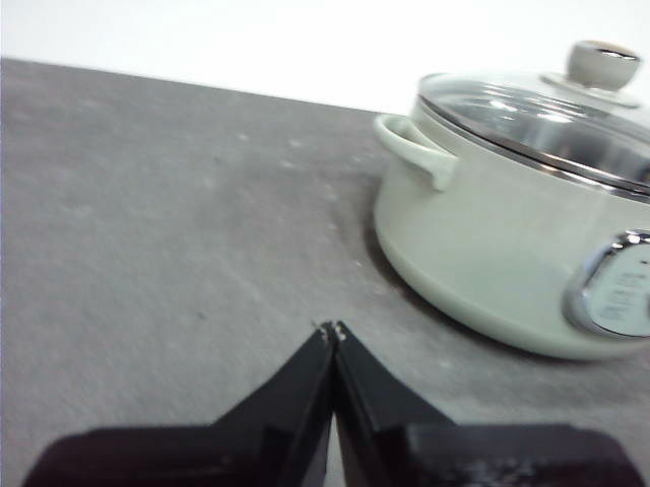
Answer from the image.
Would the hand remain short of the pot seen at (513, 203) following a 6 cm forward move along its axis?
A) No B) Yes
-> B)
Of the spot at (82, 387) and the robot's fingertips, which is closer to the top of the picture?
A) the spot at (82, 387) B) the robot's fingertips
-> B)
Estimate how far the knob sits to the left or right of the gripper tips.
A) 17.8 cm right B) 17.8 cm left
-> A)
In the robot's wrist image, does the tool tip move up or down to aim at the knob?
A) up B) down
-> A)
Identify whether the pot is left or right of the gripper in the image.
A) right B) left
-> A)
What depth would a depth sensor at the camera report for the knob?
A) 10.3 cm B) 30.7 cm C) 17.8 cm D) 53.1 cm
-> B)
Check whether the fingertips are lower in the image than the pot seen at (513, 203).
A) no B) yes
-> B)
